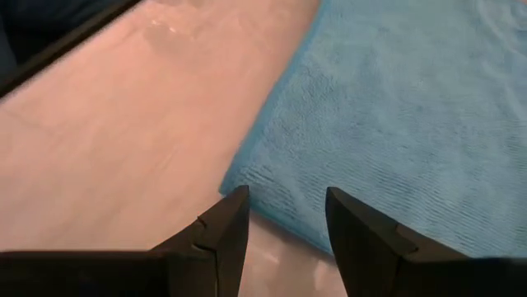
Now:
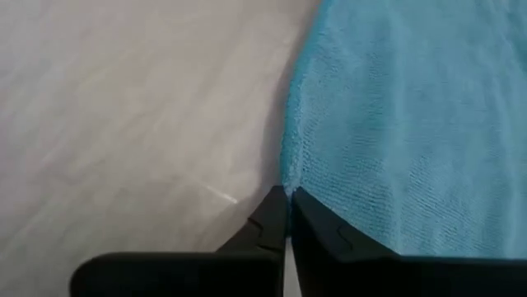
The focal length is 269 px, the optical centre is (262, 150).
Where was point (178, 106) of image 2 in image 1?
[195, 142]
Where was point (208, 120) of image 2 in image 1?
[221, 153]
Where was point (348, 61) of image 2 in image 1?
[351, 92]
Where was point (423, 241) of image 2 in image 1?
hidden
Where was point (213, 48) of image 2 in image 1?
[225, 94]
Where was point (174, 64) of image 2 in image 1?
[192, 110]
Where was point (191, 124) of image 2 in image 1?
[205, 157]
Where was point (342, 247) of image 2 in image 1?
on the gripper
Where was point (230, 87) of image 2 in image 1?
[240, 125]
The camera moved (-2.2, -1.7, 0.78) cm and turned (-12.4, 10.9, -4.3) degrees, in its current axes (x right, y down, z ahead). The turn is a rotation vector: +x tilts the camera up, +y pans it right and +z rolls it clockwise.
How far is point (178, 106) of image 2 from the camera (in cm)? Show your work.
In image 1: (195, 142)
Lens distortion: small
Corrected for the turn = (195, 142) rotated by (12.4, -10.9, 4.3) degrees = (137, 72)
Disparity in x = 137 − 178 = -41 px
Pixels from centre = 137 − 262 = -125 px
Depth = (focal length × move right − pixels from centre × move ahead) / disparity = (269 × (-2.2) − (-125) × 0.78) / (-41) = (-591.8 − (-97.5)) / (-41) = -494.3 / (-41) = 12.1 cm
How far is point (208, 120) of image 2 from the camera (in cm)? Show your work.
In image 1: (221, 153)
Lens distortion: small
Corrected for the turn = (221, 153) rotated by (12.4, -10.9, 4.3) degrees = (167, 87)
Disparity in x = 167 − 208 = -41 px
Pixels from centre = 167 − 262 = -95 px
Depth = (focal length × move right − pixels from centre × move ahead) / disparity = (269 × (-2.2) − (-95) × 0.78) / (-41) = (-591.8 − (-74.1)) / (-41) = -517.7 / (-41) = 12.6 cm
